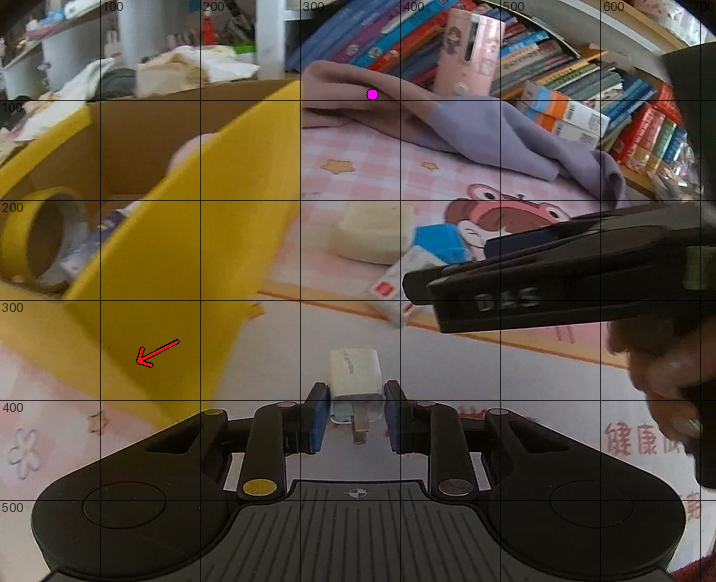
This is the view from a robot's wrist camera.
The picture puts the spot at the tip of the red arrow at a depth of 10.0 centimetres.
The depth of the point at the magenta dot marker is 36.9 centimetres.
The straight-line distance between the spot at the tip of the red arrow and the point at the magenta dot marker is 41.3 centimetres.
